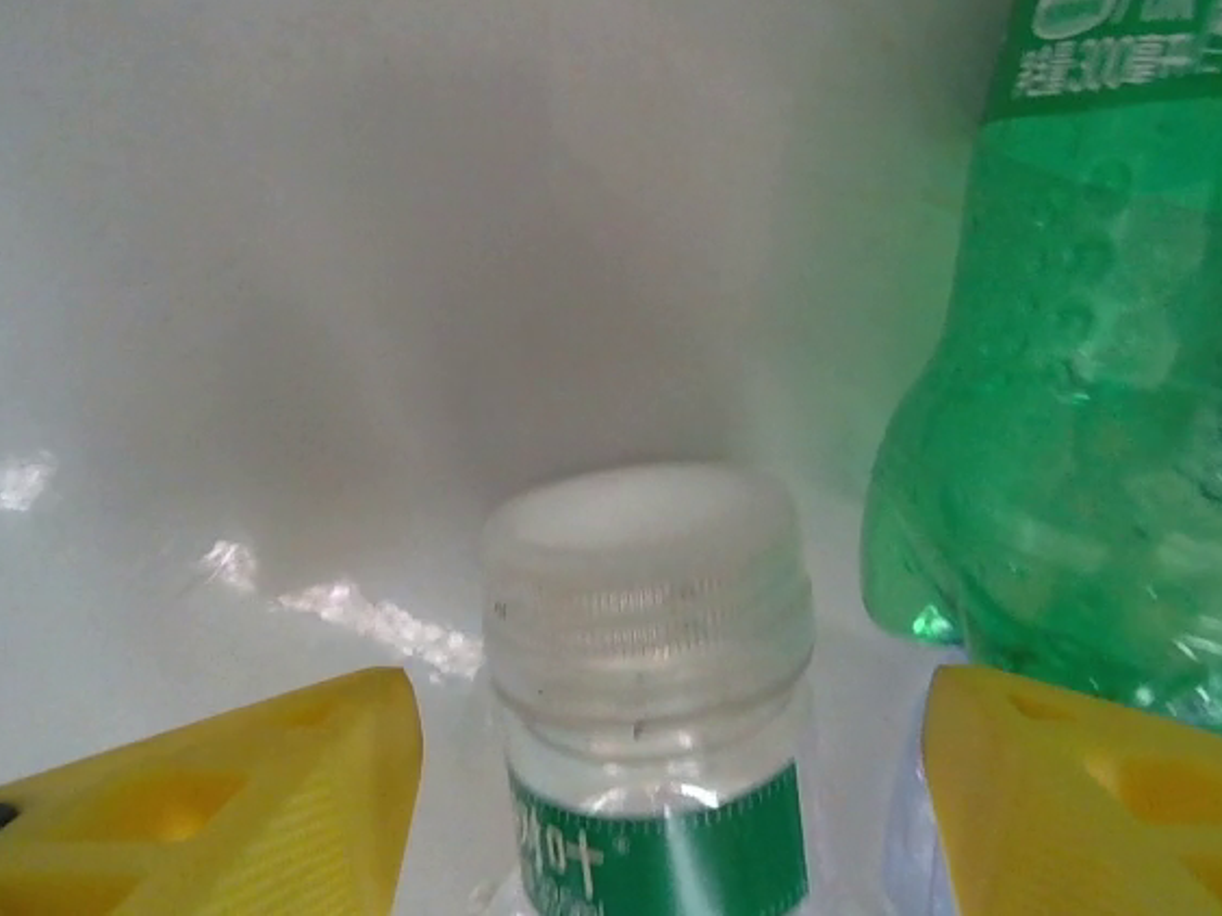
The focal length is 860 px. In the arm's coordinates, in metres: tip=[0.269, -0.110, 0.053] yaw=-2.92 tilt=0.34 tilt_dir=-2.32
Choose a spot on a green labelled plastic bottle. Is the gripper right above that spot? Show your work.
Green labelled plastic bottle: at (1144, 441)
Going straight down, the gripper lands at: (671, 711)
Offset right in the picture ~ 0.045 m
Offset up in the picture ~ 0.031 m
Picture right, in the arm's axes = (cos(yaw), sin(yaw)) = (cos(-2.92), sin(-2.92)) = (-0.976, -0.220)
Picture up, in the arm's axes = (-sin(yaw), cos(yaw)) = (0.220, -0.976)
Move = offset right * picture right + offset up * picture up = 0.045 * (-0.976, -0.220) + 0.031 * (0.220, -0.976) = (-0.037, -0.040) m
Goal = tip + move = (0.269, -0.110) + (-0.037, -0.040) = (0.232, -0.150) m
Length of the move = sqrt((-0.037)**2 + (-0.040)**2) = 0.054 m
Lined up (within 0.02 m)? 0.054 >= 0.02, so no
